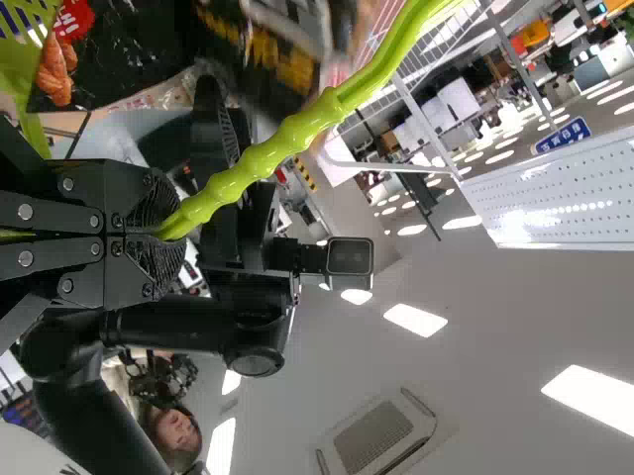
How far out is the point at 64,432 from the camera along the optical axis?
497 millimetres

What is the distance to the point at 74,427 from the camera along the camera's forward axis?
1.634ft

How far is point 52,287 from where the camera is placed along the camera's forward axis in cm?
12.9

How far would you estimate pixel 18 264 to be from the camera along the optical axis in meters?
0.11

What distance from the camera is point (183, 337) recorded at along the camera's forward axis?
458 mm

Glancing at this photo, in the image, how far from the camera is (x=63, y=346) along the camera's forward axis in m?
0.49

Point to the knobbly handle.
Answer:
(297, 130)
